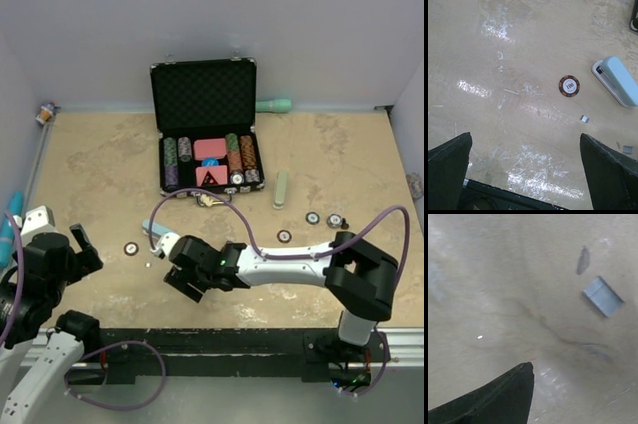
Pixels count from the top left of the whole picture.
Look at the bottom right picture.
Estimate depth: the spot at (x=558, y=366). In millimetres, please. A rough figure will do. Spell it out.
one hundred seventy-two millimetres
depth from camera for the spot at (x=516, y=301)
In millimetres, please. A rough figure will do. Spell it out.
one hundred sixty-five millimetres
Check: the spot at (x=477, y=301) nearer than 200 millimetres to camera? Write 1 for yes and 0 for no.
1
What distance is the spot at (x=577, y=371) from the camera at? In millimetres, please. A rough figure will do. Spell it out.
one hundred seventy-two millimetres
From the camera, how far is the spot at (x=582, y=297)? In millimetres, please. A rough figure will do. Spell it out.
one hundred sixty millimetres
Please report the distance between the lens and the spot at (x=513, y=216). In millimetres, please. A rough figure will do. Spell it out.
one hundred fifty-four millimetres
